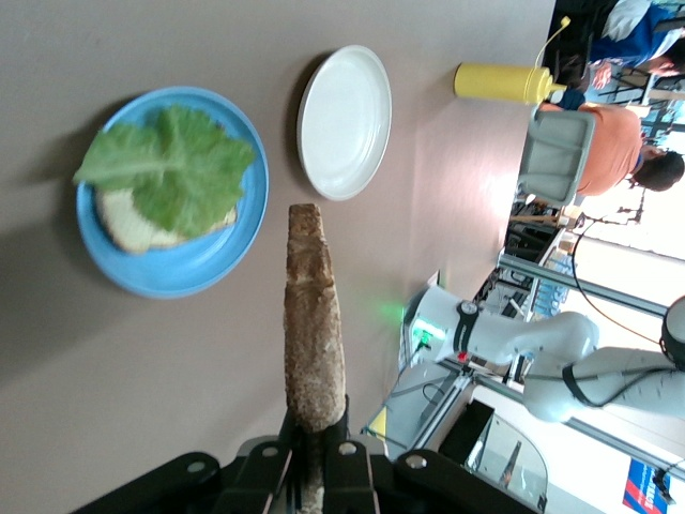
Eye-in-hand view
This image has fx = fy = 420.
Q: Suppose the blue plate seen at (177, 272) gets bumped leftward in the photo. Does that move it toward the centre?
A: no
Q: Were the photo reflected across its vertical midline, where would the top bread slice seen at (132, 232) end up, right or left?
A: right
